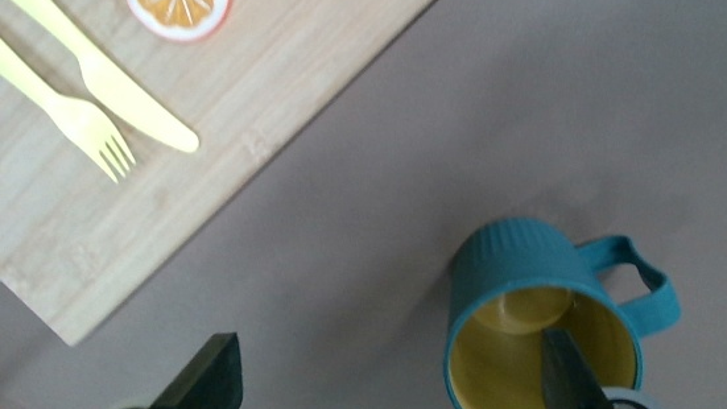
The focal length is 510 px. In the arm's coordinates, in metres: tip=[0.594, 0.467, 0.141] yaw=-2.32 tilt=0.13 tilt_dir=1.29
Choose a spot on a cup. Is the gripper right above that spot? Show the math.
Cup: at (523, 283)
Spot straight below the gripper: (432, 212)
Error right in the picture ≈ 0.047 m
Error up in the picture ≈ -0.005 m
Picture right, in the arm's axes = (cos(yaw), sin(yaw)) = (cos(-2.32), sin(-2.32)) = (-0.681, -0.732)
Picture up, in the arm's axes = (-sin(yaw), cos(yaw)) = (0.732, -0.681)
Move = error right · picture right + error up · picture up = 0.047 · (-0.681, -0.732) + (-0.005) · (0.732, -0.681) = (-0.036, -0.031) m
Target = tip + move = (0.594, 0.467) + (-0.036, -0.031) = (0.558, 0.436) m
Distance to move = √((-0.036)² + (-0.031)²) = 0.048 m
Lined up (within 0.02 m)? 0.048 ≥ 0.02, so no
